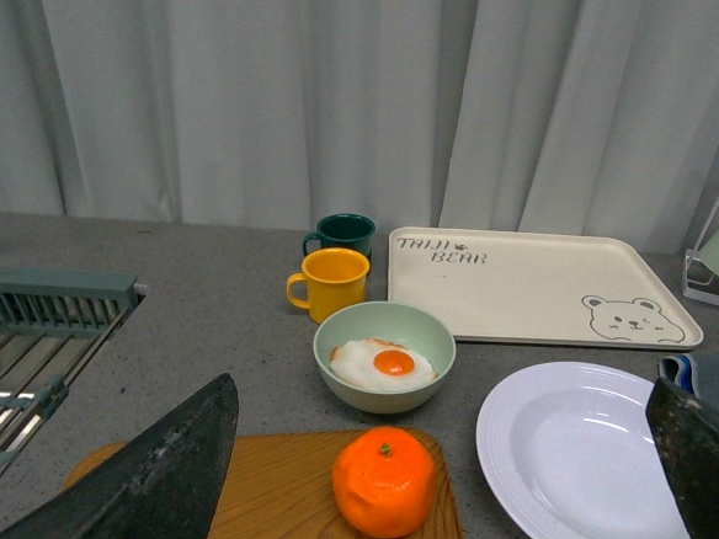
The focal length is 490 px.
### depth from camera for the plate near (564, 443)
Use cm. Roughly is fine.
44 cm

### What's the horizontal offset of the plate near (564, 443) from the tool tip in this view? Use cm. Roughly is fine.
right 14 cm

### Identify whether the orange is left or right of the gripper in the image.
left

